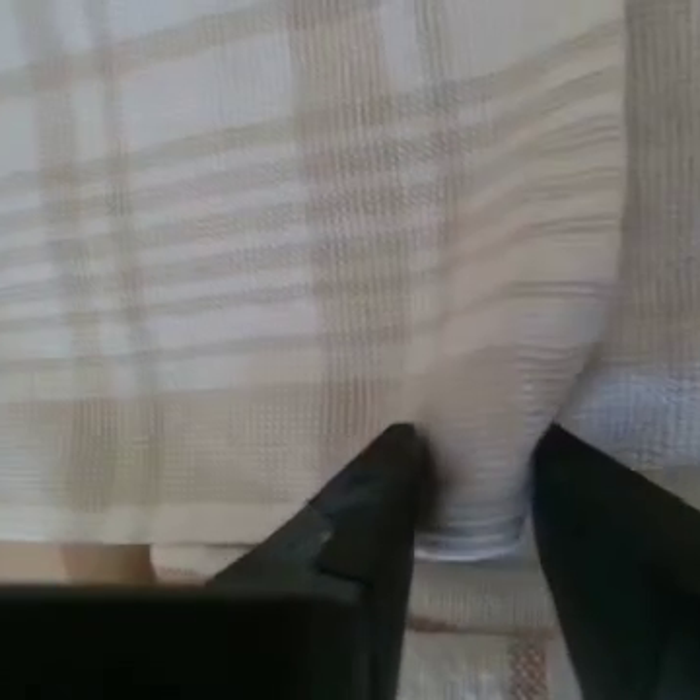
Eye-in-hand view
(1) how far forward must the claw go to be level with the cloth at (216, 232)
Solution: 2.6 cm along the approach axis.
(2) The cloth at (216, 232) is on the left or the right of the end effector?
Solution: The cloth at (216, 232)? left.
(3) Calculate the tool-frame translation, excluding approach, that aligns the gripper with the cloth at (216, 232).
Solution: You'd move 4.9 cm left and 3.5 cm up.
